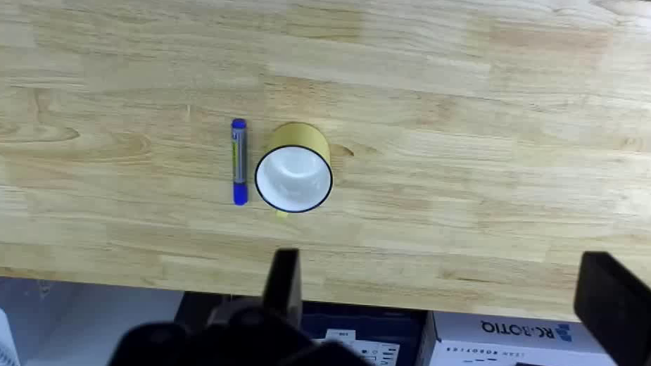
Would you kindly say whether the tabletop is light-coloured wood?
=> Yes, it is.
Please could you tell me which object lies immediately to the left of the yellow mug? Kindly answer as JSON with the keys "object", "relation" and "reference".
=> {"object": "blue marker", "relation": "left of", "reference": "yellow mug"}
Less than 870 mm from the camera: is that where the spot at pixel (79, 290) is?
=> no
For this image, is the spot at pixel (470, 320) less than 460 mm away from the camera?
=> no
Which is further off, the white box seen at (512, 344) or the marker seen at (239, 162)? Tell me briefly.
=> It would be the white box.
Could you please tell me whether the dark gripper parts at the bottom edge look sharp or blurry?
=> Blurry
